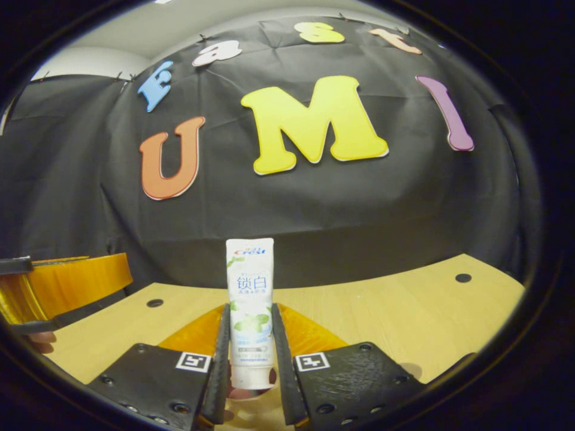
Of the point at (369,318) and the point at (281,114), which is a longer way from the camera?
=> The point at (281,114)
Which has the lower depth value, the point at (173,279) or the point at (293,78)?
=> The point at (293,78)
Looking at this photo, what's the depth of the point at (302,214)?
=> 464 millimeters
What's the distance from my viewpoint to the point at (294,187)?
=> 467 millimeters
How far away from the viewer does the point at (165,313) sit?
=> 360 millimeters
